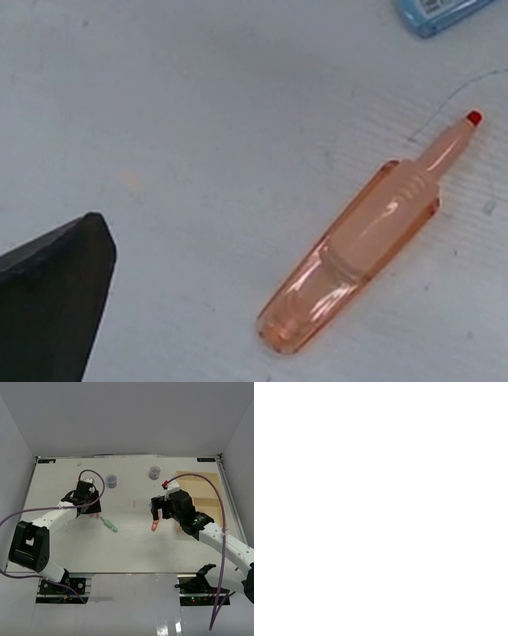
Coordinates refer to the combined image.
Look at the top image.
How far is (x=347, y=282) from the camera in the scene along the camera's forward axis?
277 mm

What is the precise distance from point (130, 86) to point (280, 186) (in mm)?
74

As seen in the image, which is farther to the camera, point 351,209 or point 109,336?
point 109,336

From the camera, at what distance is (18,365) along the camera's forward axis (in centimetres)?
11.7

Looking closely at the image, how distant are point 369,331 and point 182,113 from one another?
11.4 cm

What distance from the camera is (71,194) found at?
31.1cm

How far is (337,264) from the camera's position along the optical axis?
27.8 centimetres

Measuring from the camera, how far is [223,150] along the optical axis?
0.30 meters

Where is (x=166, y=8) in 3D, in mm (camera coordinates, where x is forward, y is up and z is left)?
(311, 75, 35)

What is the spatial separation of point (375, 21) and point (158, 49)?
8.9cm

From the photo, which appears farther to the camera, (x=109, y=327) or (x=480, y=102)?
(x=109, y=327)

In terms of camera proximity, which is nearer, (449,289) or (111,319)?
(449,289)

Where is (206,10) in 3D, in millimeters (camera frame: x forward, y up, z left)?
(308, 74, 19)

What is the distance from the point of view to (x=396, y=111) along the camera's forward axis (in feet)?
0.95

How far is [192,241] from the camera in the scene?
0.30m

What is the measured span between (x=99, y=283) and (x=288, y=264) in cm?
14.8

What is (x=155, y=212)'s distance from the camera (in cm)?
30.4
